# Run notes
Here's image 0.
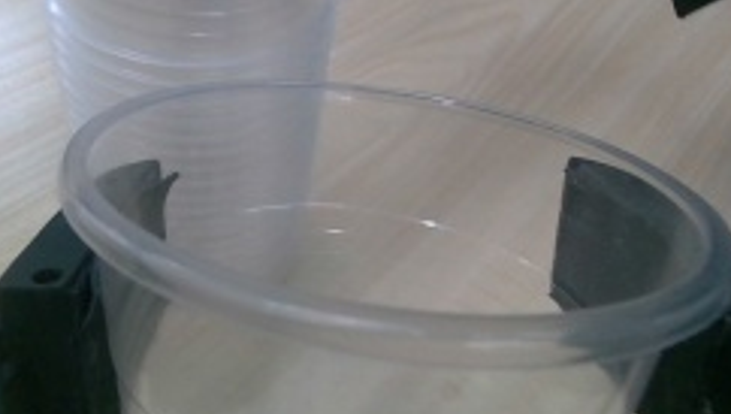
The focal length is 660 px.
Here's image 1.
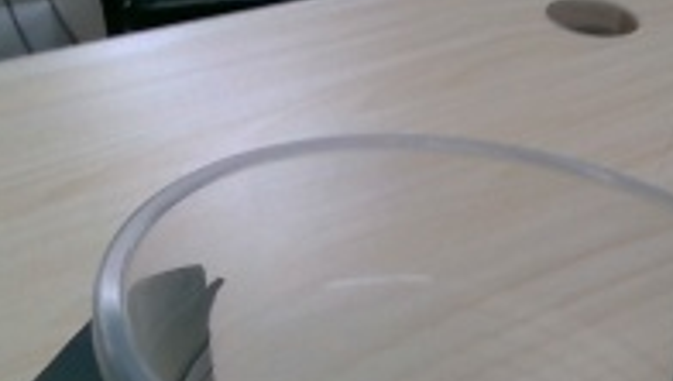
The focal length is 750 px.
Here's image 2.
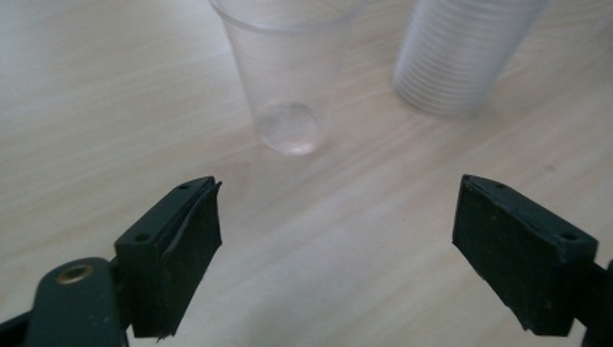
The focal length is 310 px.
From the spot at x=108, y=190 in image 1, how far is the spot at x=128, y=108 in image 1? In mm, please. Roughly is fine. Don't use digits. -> Fifty-seven millimetres.
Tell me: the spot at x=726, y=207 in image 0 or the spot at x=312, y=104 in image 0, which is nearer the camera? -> The spot at x=312, y=104 in image 0.
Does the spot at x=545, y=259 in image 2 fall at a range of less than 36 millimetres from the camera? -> No.
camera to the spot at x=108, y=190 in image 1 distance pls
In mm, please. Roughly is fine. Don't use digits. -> Two hundred seventy-three millimetres.
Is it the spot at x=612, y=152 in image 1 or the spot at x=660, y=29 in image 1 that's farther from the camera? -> The spot at x=660, y=29 in image 1.
